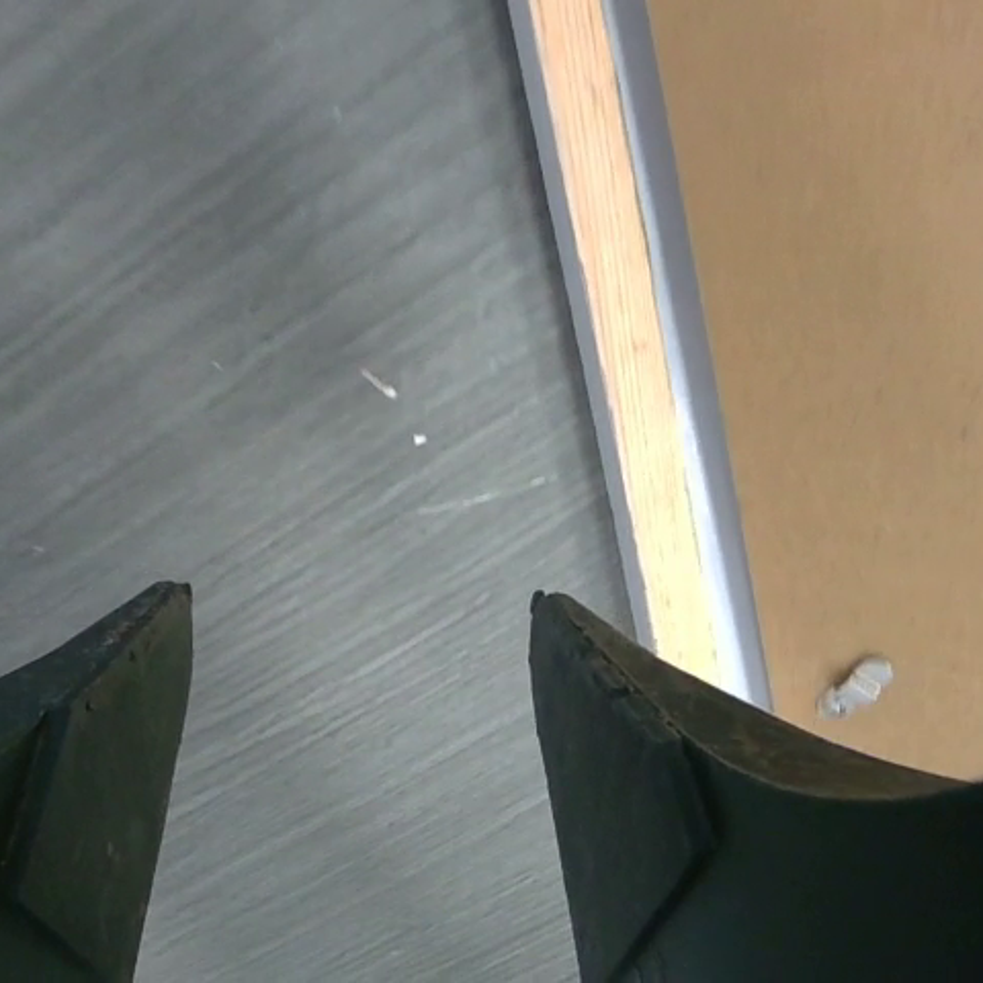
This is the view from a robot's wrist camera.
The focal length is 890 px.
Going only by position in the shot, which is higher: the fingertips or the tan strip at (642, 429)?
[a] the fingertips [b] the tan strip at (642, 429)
b

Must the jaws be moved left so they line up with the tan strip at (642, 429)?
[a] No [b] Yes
a

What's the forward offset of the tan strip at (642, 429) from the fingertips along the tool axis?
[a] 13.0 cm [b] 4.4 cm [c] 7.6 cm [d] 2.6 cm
c

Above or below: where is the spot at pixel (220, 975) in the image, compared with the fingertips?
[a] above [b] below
b

